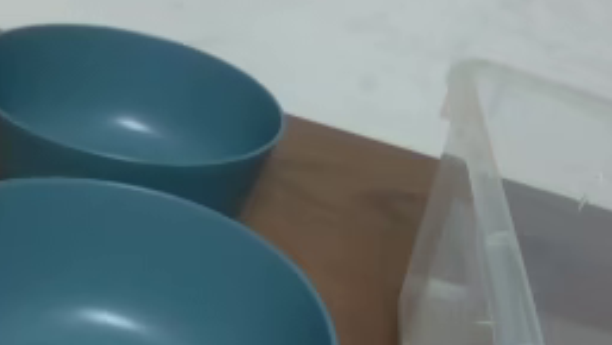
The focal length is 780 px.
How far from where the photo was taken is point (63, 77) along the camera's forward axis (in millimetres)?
477

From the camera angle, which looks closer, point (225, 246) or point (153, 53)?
point (225, 246)

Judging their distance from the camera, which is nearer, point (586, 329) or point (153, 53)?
point (586, 329)

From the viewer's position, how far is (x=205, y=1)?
585 mm

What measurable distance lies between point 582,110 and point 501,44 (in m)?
0.20

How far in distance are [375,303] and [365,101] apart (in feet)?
0.72

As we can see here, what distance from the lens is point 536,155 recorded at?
1.294 ft

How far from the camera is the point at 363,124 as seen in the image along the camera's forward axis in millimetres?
613

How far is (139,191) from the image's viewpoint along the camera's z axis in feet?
1.09

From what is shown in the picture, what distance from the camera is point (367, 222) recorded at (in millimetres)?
501

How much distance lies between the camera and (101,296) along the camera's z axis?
338mm

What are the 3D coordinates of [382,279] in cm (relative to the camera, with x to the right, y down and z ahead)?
(4.5, 6.3, 44.8)

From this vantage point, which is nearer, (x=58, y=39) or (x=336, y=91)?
(x=58, y=39)

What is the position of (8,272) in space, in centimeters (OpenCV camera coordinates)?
(-12.2, 4.2, 32.1)

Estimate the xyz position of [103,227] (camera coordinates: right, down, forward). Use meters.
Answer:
(-0.086, 0.024, 0.333)

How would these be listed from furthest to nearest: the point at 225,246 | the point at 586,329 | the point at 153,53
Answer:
the point at 153,53 > the point at 586,329 > the point at 225,246

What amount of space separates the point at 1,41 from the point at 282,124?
0.518 feet

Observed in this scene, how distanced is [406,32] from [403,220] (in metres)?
0.15

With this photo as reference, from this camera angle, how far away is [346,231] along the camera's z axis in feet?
1.59

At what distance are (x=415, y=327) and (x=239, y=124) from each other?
16.5 centimetres

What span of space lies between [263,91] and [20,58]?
0.14m

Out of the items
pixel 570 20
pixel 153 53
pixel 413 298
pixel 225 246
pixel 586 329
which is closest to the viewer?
pixel 225 246

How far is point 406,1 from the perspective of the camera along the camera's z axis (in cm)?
56.8
